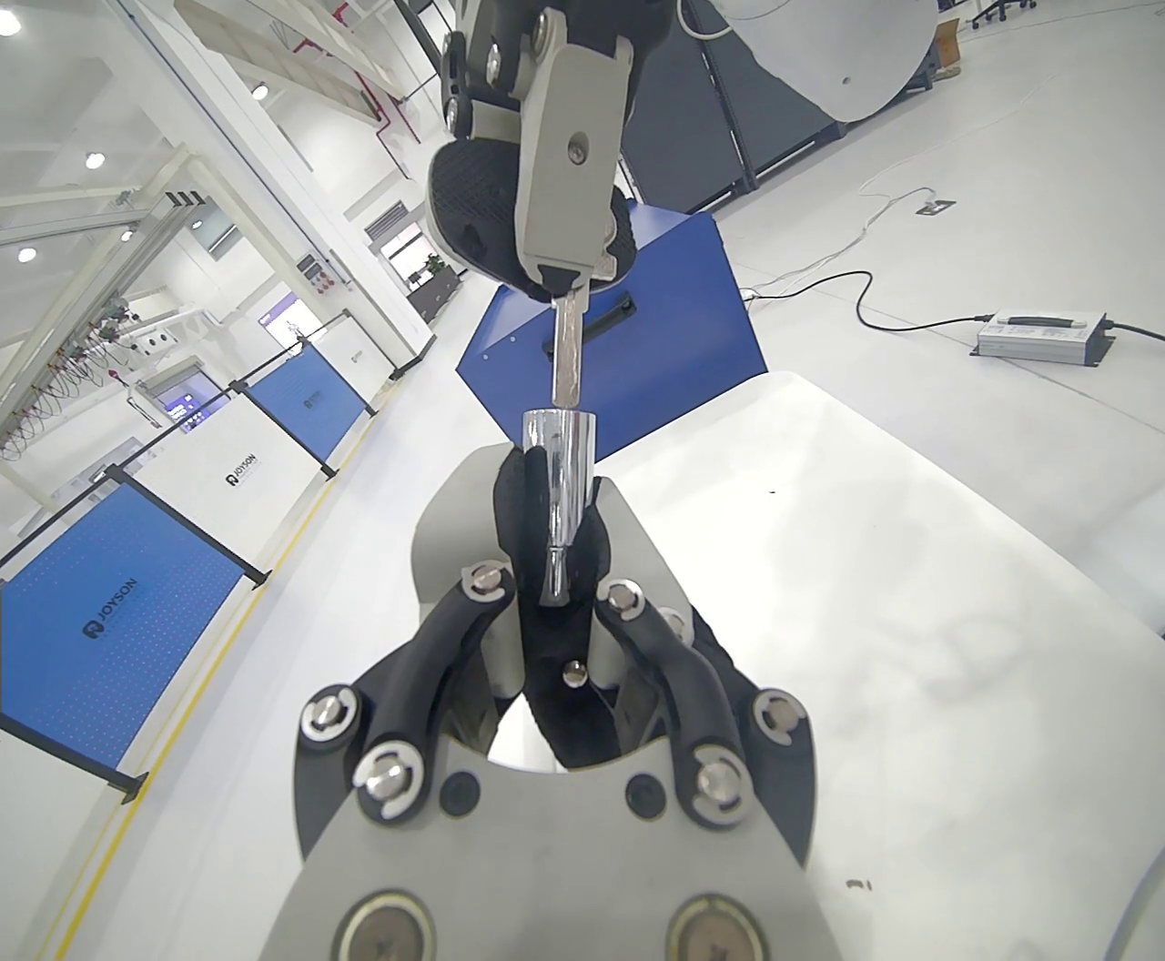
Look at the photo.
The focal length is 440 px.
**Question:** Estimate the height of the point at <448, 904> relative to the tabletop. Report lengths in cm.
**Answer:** Its height is 27.9 centimeters.

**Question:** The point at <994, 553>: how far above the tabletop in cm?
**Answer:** It's 0.0 centimeters up.

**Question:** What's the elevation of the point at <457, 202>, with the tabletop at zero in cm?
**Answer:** Its height is 34.1 centimeters.

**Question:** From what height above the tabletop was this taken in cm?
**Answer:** It's 32.9 centimeters up.

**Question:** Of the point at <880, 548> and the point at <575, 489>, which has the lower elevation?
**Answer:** It's the point at <880, 548>.

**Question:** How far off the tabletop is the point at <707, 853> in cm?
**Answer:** Its height is 26.2 centimeters.

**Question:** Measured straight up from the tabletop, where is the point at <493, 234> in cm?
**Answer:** It's 33.0 centimeters up.

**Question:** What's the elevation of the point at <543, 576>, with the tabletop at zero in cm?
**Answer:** Its height is 26.6 centimeters.

